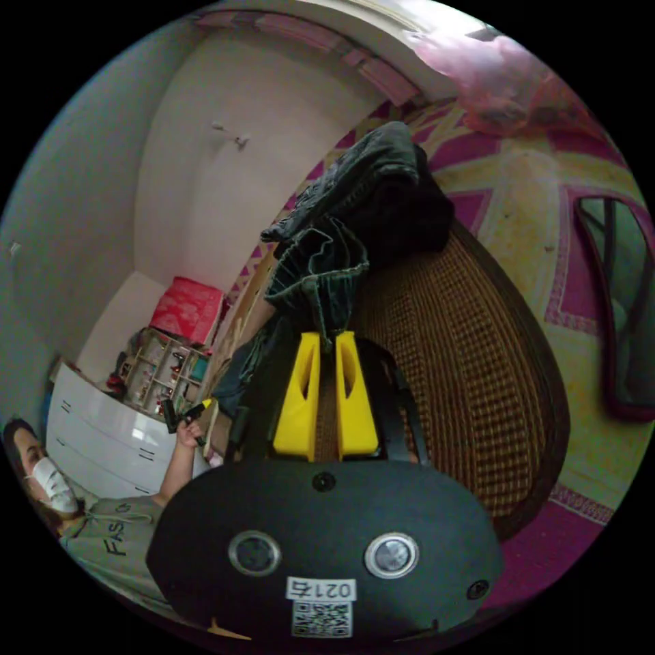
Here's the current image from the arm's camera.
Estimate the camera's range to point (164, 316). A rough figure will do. 2.8 meters
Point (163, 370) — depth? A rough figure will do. 2.8 meters
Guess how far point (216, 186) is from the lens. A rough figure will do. 1.8 meters
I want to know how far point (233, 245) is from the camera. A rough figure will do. 2.6 meters
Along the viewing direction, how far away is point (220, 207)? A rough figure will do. 2.0 meters
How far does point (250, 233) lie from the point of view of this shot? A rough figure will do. 2.4 meters
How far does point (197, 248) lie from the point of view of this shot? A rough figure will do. 2.6 meters
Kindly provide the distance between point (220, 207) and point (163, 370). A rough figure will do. 2.9 meters
